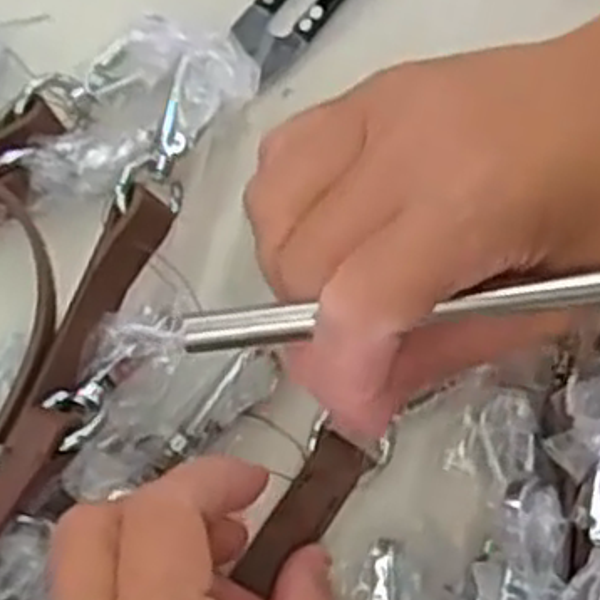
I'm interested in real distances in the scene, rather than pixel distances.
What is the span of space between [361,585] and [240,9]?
188 millimetres

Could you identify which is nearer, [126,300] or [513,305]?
[513,305]

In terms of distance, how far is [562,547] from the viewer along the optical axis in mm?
276

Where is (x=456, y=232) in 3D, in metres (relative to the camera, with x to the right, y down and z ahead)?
(0.036, -0.015, 0.250)

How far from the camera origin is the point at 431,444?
0.312 meters

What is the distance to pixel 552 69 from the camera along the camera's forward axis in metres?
0.288

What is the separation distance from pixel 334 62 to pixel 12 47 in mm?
101

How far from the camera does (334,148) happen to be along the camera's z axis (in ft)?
0.926

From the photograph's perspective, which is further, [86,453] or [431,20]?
[431,20]

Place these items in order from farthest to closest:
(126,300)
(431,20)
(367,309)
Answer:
(431,20)
(126,300)
(367,309)

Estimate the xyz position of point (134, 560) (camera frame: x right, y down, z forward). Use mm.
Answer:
(-37, 59, 247)

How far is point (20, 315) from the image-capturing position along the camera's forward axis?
32.6cm

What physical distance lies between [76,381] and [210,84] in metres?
0.095

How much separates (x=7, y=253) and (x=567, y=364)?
0.167 m

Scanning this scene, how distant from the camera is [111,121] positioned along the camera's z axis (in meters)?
0.343

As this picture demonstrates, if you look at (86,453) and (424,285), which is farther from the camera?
(86,453)

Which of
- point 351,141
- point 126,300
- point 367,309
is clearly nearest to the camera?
point 367,309

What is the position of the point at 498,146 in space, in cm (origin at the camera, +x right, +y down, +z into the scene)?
(4.6, -3.5, 25.5)

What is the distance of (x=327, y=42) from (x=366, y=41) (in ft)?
0.041

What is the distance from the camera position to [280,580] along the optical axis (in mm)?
292

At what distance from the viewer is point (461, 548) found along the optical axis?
30.0 centimetres

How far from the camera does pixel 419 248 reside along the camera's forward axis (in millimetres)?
250

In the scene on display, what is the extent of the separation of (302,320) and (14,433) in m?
0.086
